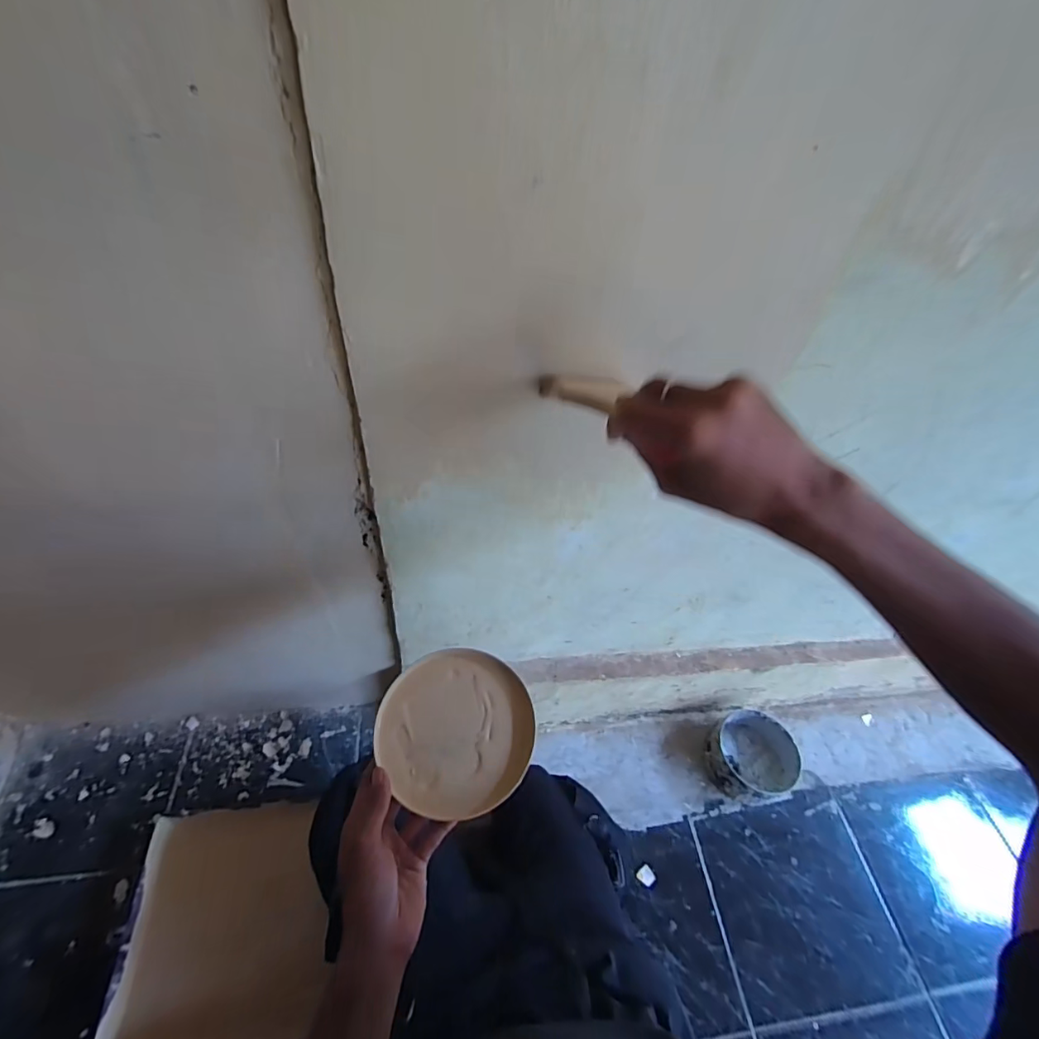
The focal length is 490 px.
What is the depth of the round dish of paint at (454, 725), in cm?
47.5
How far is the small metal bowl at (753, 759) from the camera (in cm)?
94.6
